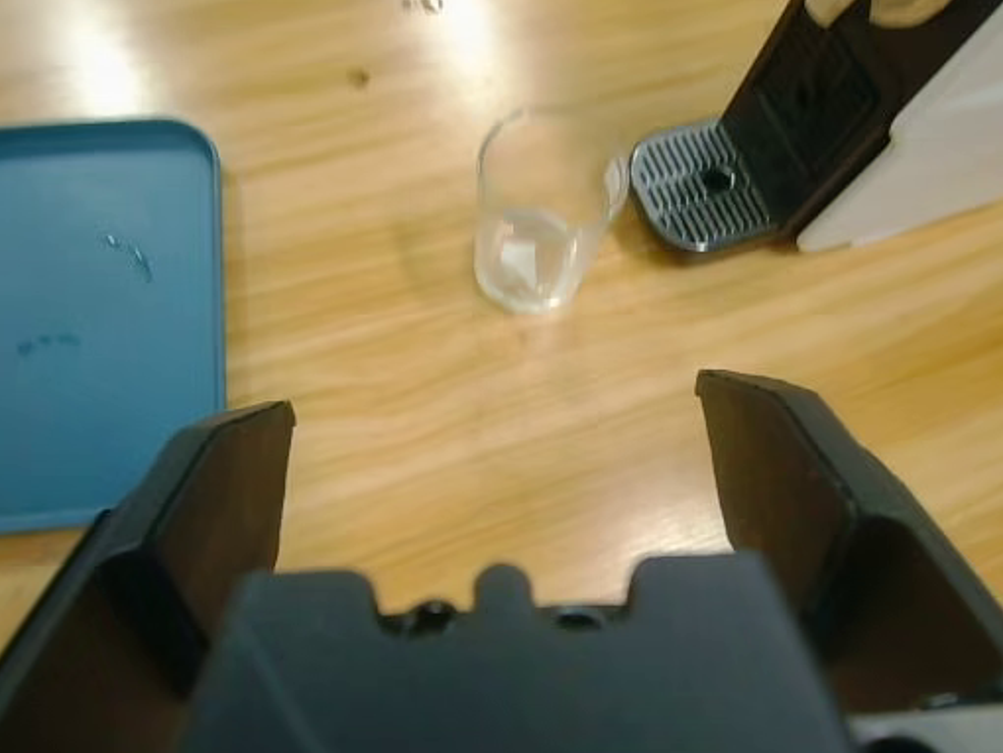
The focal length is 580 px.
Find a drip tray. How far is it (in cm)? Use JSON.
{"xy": [697, 193], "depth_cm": 35.2}
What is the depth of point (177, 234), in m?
0.34
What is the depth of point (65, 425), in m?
0.30
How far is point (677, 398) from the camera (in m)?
0.34
